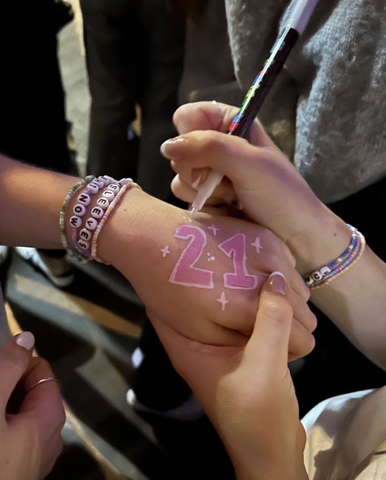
Q1. Which one is more in the foreground, the beaded bracelet at (62, 218) or point (22, 40)?
A1. the beaded bracelet at (62, 218)

Q2. In this picture, how far from the camera is the pink beaded bracelet at (107, 213)?
A2. 20 in

Q3. What depth does the camera see point (354, 69) at?
A3. 19 in

